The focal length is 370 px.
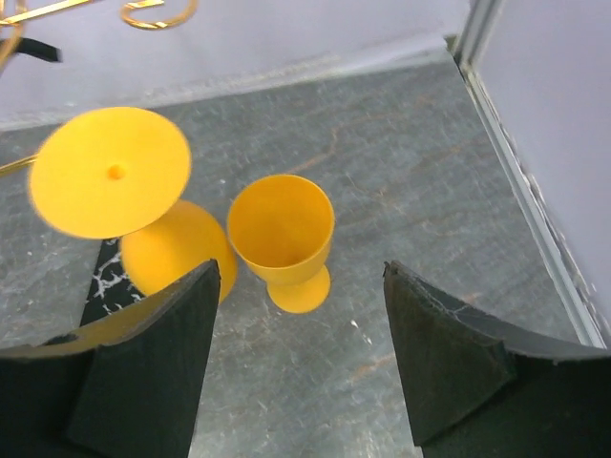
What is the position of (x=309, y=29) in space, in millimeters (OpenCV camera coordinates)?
(6, -286, 527)

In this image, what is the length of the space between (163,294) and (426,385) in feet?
0.253

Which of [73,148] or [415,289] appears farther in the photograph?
[73,148]

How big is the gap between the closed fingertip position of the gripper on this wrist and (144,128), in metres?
0.114

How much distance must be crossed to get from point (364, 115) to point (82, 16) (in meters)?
0.381

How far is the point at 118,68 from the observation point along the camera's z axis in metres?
0.520

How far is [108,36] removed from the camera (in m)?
0.478

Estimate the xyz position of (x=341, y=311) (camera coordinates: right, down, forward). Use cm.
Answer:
(4.1, 9.2, 42.3)

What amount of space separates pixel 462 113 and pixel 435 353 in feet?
1.710

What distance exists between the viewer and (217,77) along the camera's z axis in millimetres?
563

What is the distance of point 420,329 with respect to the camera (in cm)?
10.5

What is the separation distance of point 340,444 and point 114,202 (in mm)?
322

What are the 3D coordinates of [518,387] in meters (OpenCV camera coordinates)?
(0.033, 0.025, 0.057)

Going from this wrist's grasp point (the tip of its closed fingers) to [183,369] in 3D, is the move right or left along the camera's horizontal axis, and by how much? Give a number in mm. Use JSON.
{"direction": "left", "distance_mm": 33}

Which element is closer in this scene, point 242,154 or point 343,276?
point 343,276

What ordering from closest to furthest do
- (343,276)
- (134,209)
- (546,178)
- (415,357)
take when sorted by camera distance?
(415,357)
(134,209)
(343,276)
(546,178)

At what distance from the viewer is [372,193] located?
0.486m

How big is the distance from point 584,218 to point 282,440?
418 millimetres

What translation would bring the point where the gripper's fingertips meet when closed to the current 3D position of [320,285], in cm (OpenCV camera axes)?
(1.9, 4.7, 28.1)

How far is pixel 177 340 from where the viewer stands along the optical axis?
0.099 m

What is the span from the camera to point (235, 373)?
403 mm

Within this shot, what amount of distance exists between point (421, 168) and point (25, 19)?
429 millimetres

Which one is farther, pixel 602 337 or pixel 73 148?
pixel 602 337

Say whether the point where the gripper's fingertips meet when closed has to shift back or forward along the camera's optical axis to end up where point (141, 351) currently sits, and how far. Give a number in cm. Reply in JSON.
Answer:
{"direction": "back", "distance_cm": 7.2}

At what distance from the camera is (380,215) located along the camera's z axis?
471 mm

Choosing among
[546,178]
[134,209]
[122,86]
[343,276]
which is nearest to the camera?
[134,209]

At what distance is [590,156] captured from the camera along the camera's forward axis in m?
0.406
